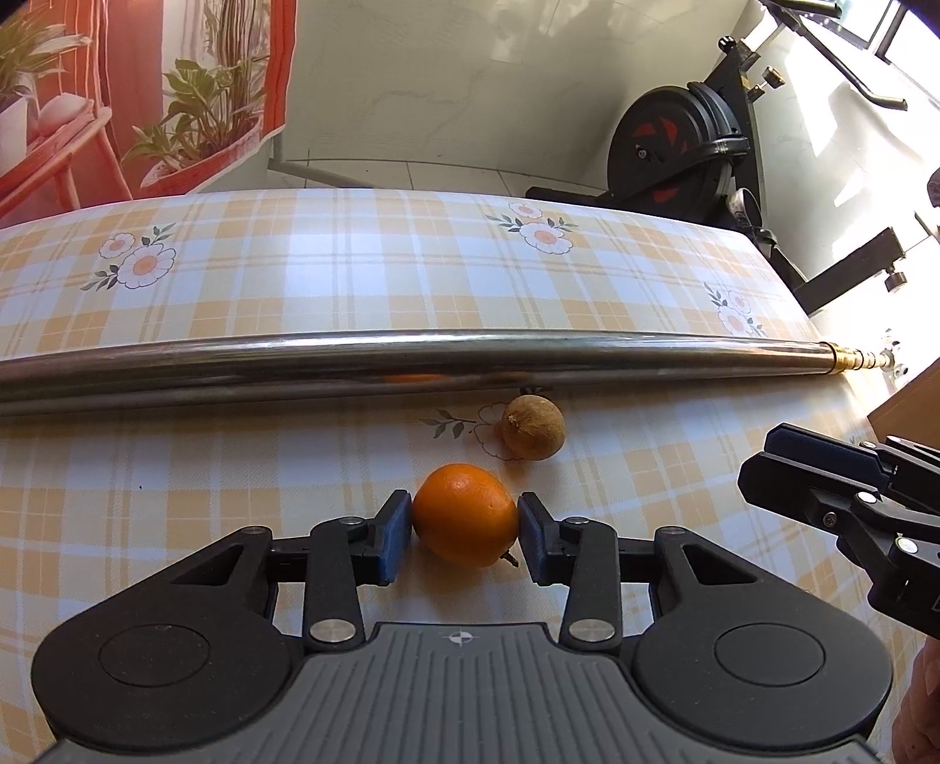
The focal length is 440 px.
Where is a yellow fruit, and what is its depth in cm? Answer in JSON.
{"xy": [465, 515], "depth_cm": 13.4}
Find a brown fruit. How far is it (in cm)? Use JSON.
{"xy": [533, 422], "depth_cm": 18.0}
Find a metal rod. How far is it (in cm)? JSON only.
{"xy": [279, 367], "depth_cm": 16.4}
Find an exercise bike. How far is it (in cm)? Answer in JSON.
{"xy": [683, 157], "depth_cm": 84.9}
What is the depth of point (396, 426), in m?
0.189
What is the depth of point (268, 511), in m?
0.156
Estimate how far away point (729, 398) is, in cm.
25.2
